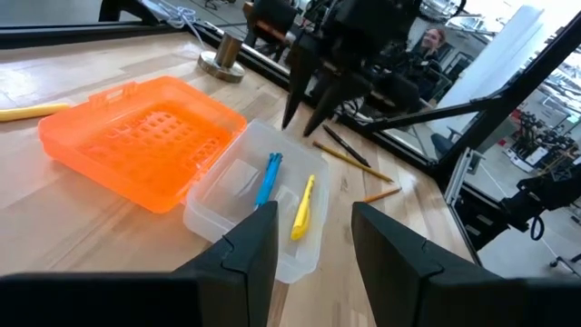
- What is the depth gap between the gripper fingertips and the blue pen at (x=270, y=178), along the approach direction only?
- The blue pen at (x=270, y=178): 251 mm.
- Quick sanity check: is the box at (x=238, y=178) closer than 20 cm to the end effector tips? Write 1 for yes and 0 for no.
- 0
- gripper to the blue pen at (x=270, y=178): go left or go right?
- Looks like left.
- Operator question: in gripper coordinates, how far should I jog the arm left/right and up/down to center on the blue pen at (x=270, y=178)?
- It's 40 mm left and 87 mm down in the gripper's frame.
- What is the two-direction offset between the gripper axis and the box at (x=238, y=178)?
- The in-plane displacement from the gripper axis to the box at (x=238, y=178) amounts to 79 mm left and 86 mm down.
